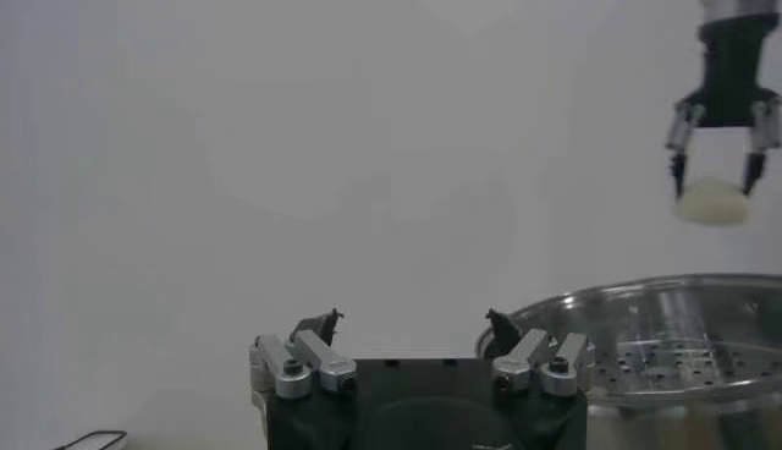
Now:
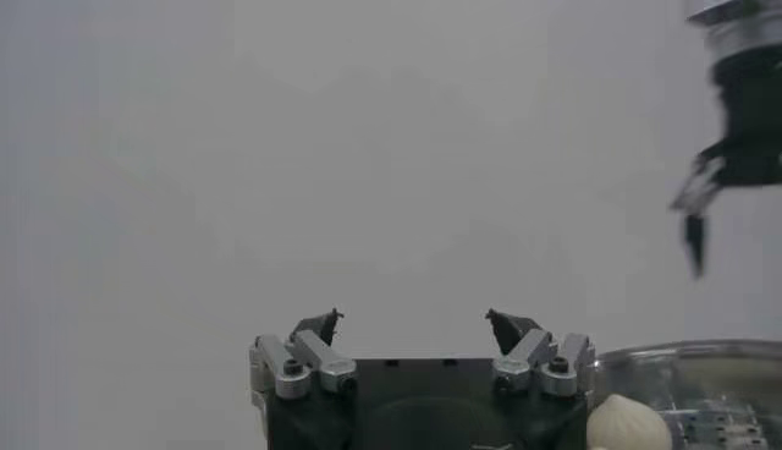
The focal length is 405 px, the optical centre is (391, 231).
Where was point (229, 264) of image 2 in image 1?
[212, 208]
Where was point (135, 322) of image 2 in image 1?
[119, 266]
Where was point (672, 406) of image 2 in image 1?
[636, 336]
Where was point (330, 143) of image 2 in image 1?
[312, 85]
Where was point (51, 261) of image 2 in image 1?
[28, 204]
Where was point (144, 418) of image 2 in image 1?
[134, 359]
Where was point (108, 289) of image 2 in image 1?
[89, 233]
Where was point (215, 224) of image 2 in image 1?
[196, 167]
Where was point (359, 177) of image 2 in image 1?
[342, 121]
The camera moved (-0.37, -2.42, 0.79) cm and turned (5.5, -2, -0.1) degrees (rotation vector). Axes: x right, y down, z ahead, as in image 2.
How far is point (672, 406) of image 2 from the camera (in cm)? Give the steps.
Match in image 1: (636, 336)
Lens distortion: small
With the camera's turn undone = (636, 336) rotated by (-5.5, 2, 0.1) degrees = (664, 382)
Shift in y = 382 − 406 = -24 px
Pixels from centre = 382 − 231 = 151 px
Depth = (focal length × move down − pixels from centre × move ahead) ÷ shift = (405 × (-2.42) − 151 × 0.79) ÷ (-24) = (-980.1 − 119.29) ÷ (-24) = -1099.39 ÷ (-24) = 45.8 cm
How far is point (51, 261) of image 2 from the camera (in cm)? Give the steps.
Match in image 1: (28, 204)
Lens distortion: small
With the camera's turn undone = (28, 204) rotated by (-5.5, 2, 0.1) degrees = (53, 243)
Shift in y = 243 − 261 = -18 px
Pixels from centre = 243 − 231 = 12 px
Depth = (focal length × move down − pixels from centre × move ahead) ÷ shift = (405 × (-2.42) − 12 × 0.79) ÷ (-18) = (-980.1 − 9.48) ÷ (-18) = -989.58 ÷ (-18) = 55.0 cm
